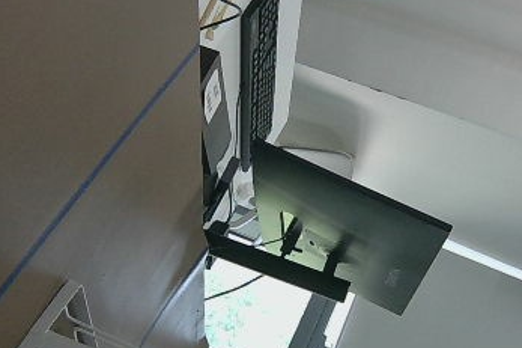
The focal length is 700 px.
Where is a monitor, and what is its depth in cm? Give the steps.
Position in the image: (327, 223)
Edge pixels: (256, 193), (426, 270)
Size in the image = √((426 − 256)² + (270 − 193)²) = 187 px
Physical size ≈ 30.9 cm
Depth = focal length × physical size ÷ size in the image = 700 × 30.9 ÷ 187 = 115.7 cm
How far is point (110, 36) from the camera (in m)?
0.592
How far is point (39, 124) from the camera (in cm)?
53.7
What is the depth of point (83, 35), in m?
0.550
